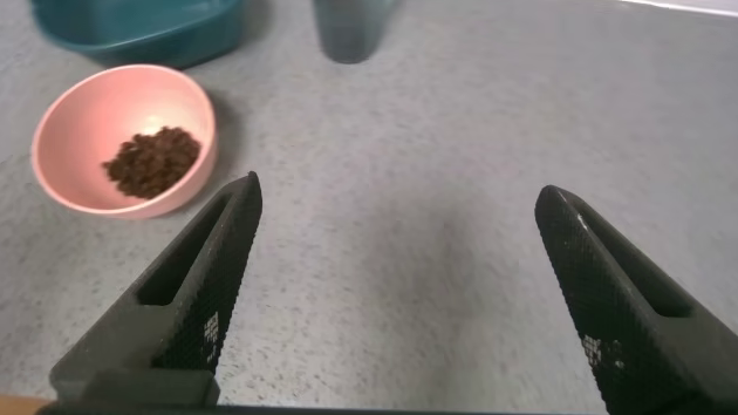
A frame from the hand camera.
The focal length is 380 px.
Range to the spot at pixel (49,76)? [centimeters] about 42.6 centimeters
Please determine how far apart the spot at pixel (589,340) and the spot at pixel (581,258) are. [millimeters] about 20 millimeters
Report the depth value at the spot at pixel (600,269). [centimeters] about 9.0 centimeters
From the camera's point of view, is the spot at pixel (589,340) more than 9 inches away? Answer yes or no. no
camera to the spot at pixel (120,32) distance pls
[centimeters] about 45.5 centimeters
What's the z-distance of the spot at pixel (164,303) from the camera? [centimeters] about 7.9 centimeters
